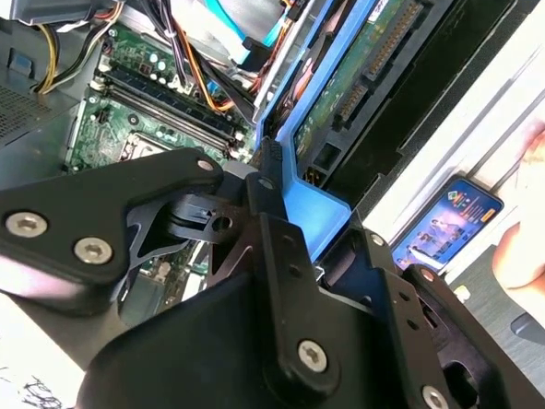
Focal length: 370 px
How far off is the surface at 34,251 from whoever took this picture? Round it. about 6cm
Can you tell me which is farther away, the surface at 183,67 or the surface at 414,227? the surface at 414,227
What is the true 3D distance from the surface at 420,387 to the surface at 205,77? Round it. about 30cm
